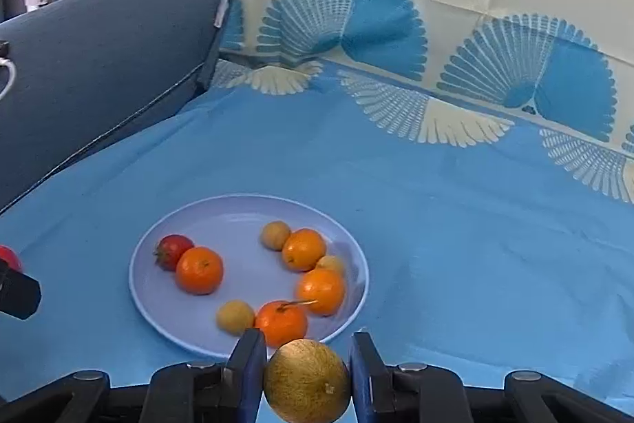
[request] Knock the golden-brown round fruit @ [308, 390] into the small round fruit @ [201, 265]: which way does the small round fruit @ [201, 265] go on camera, right or left?
[reply] Left
[request] In a y-up frame laid over the photo, is the y component of the offset vector from the golden-brown round fruit @ [308, 390] toward the yellowish fruit @ [273, 234] negative or positive?
[reply] Positive
[request] To reach the blue cloth @ [499, 262] from the image centre, should the gripper move away from or towards the image's left edge?
[reply] Away from
